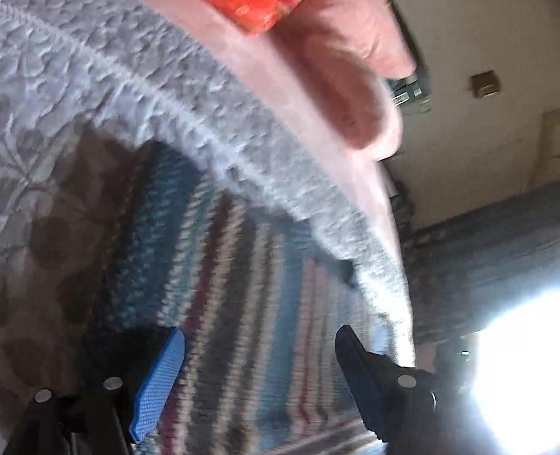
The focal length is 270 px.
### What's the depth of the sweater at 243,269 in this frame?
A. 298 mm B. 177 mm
B.

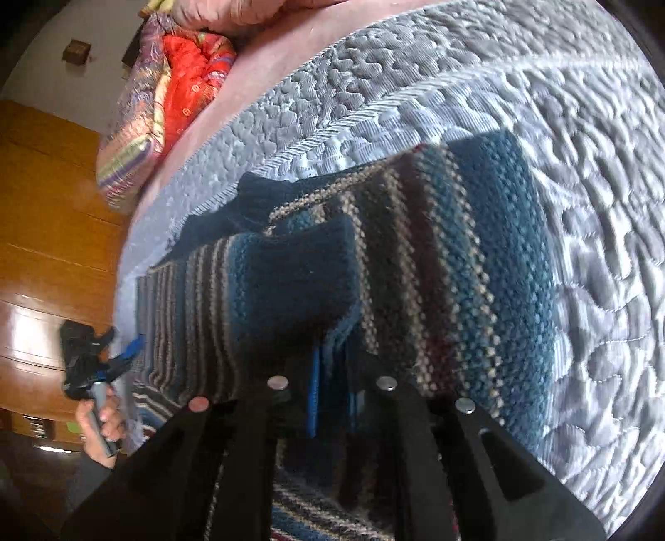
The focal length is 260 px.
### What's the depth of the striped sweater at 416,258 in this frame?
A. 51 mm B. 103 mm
B.

